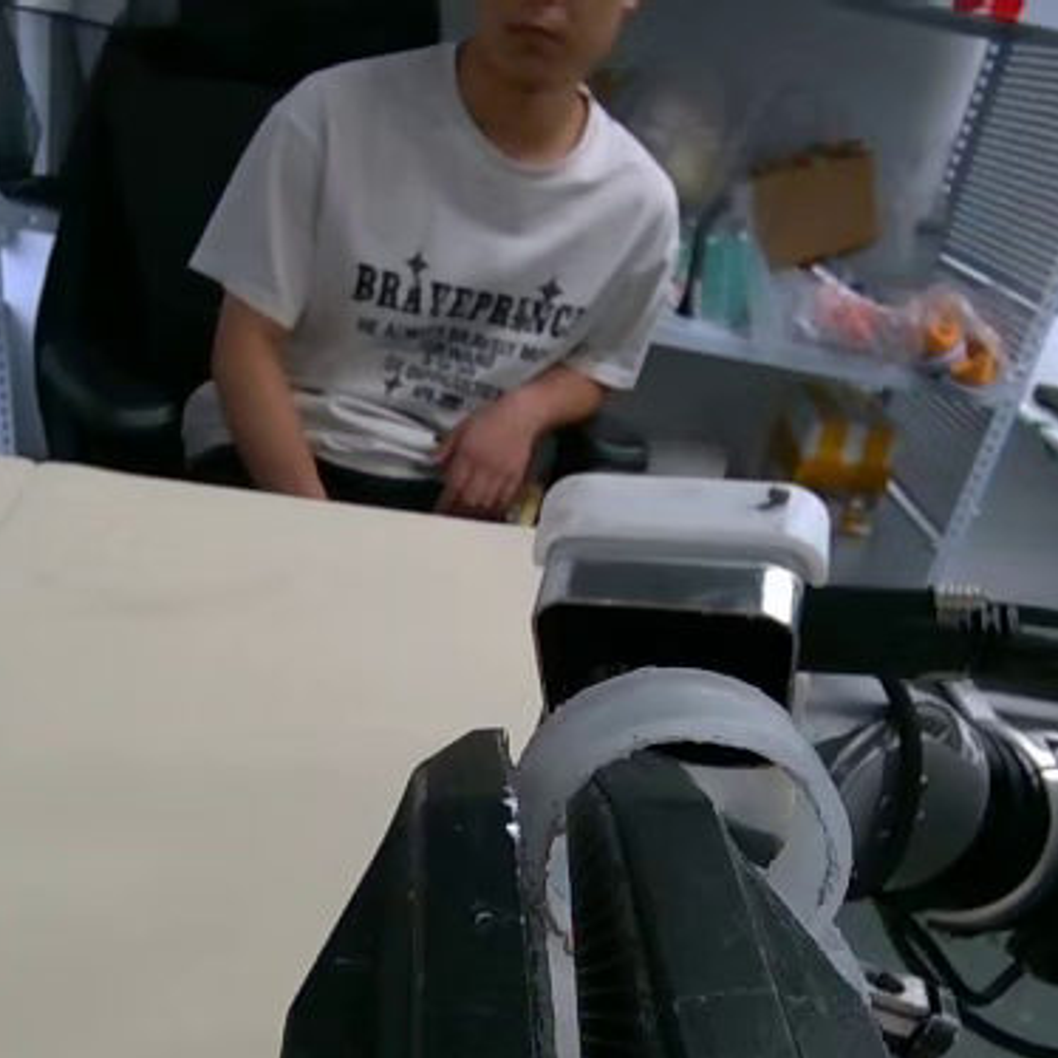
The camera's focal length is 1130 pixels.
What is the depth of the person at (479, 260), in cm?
115.3
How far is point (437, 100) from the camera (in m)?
1.032
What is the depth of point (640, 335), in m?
1.225
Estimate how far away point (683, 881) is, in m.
0.073
